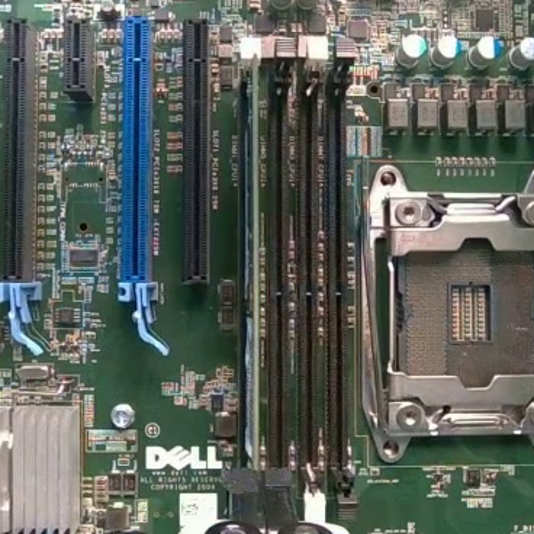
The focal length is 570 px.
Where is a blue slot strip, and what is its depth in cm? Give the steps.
Position in the image: (137, 288)
Endpoints: (126, 18), (143, 341)
Span in the image = sqrt((143 - 126)^2 + (341 - 18)^2) = 323 px
Physical span ≈ 11.0 cm
Distance from the camera = focal length * physical span / span in the image = 570 * 11.0 / 323 = 19.4 cm
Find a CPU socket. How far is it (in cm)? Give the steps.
Position in the image: (475, 346)
Endpoints: (474, 193), (479, 434)
Span in the image = sqrt((479 - 474)^2 + (434 - 193)^2) = 241 px
Physical span ≈ 8.4 cm
Distance from the camera = focal length * physical span / span in the image = 570 * 8.4 / 241 = 19.9 cm
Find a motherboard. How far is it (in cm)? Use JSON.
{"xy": [192, 200], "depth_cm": 19.8}
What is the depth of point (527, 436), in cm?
20.2
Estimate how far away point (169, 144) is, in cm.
20.3
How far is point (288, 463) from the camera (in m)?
0.20
